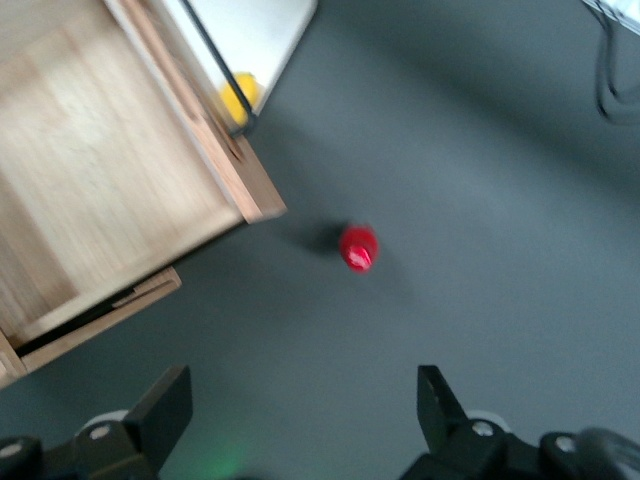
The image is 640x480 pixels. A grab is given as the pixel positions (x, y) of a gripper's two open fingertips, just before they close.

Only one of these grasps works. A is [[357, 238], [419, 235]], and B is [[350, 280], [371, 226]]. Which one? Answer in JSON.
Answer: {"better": "B", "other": "finger_hits_object"}

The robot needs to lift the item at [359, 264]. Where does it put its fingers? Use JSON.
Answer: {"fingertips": [[333, 251], [381, 248]]}

